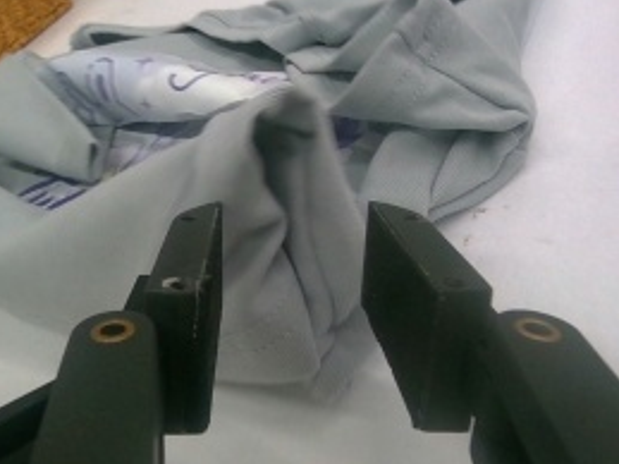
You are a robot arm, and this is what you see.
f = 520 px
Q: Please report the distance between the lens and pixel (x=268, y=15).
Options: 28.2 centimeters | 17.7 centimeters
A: 28.2 centimeters
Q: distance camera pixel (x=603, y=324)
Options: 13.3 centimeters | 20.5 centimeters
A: 13.3 centimeters
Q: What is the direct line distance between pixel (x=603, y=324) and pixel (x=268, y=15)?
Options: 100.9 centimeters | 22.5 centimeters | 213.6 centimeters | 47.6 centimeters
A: 22.5 centimeters
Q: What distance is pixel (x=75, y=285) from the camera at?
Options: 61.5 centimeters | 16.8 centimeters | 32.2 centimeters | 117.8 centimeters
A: 16.8 centimeters
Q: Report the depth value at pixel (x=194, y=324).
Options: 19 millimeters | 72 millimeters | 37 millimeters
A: 72 millimeters
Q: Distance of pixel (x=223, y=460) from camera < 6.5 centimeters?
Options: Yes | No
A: No
